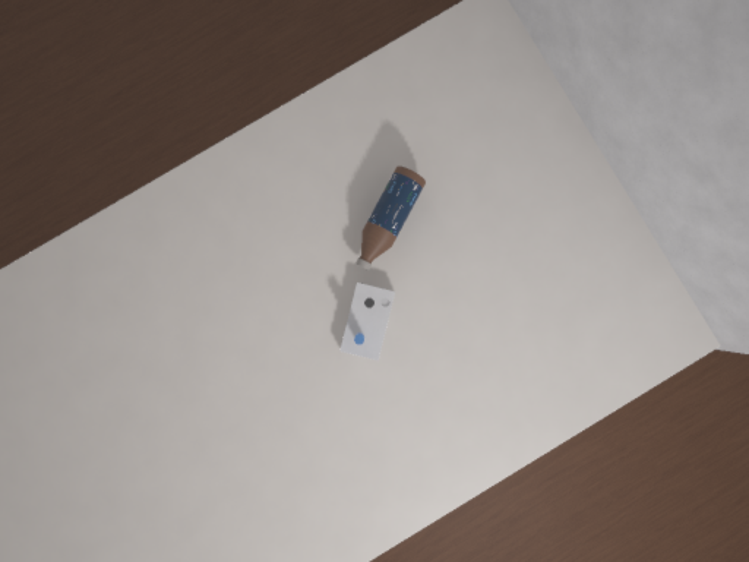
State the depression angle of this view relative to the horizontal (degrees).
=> 88 deg.
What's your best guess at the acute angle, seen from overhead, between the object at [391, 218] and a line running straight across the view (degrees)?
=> 62 deg.
